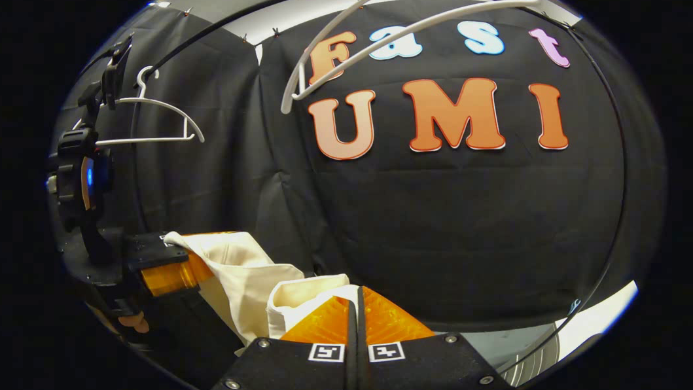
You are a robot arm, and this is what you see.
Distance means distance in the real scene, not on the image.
the spot at pixel (514,116) to the spot at pixel (424,334) straight line	87.2cm.
the spot at pixel (368,153) to the spot at pixel (330,41) straight line	71.8cm.
the spot at pixel (396,262) to the spot at pixel (345,265) straight line	29.3cm.
measured depth of the spot at pixel (372,118)	82.0cm.
